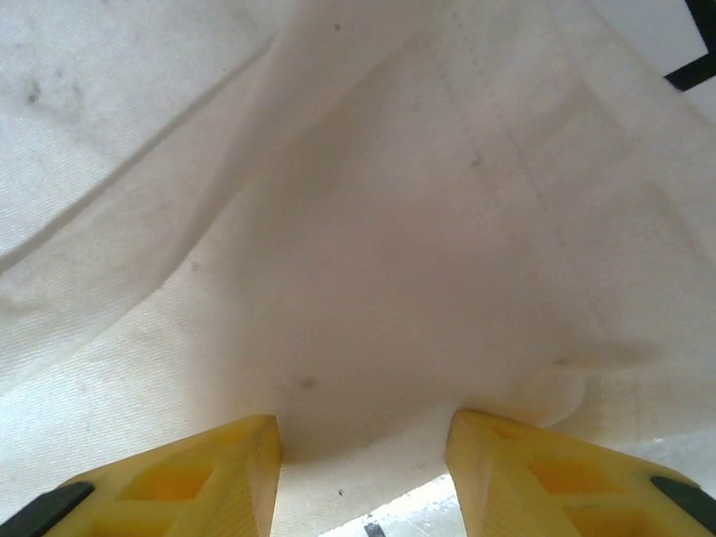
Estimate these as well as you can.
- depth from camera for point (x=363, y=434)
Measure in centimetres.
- ~9.8 cm.
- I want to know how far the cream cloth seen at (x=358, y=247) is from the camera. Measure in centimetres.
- ~9.2 cm.
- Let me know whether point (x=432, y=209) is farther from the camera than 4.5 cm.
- Yes.
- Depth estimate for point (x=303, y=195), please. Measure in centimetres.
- ~9.3 cm.
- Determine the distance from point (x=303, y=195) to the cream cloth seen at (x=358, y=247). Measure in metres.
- ~0.016 m.
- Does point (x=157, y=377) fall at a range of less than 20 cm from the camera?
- Yes.
